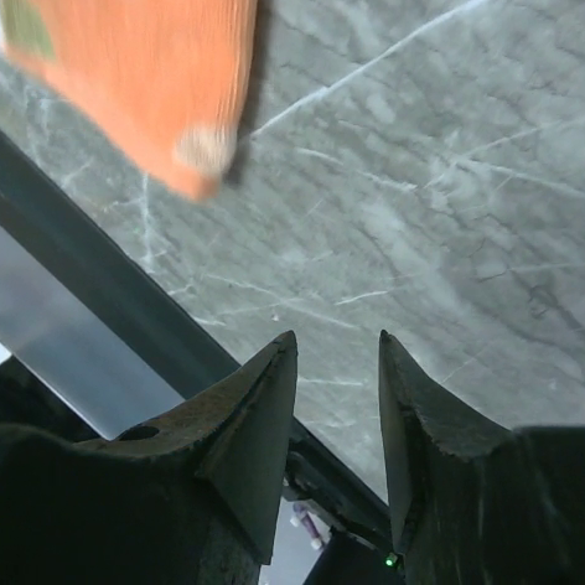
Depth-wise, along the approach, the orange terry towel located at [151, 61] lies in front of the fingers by 3.2 in.
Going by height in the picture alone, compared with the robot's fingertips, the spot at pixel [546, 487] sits lower.
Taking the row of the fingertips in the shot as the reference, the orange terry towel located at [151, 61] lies above it.
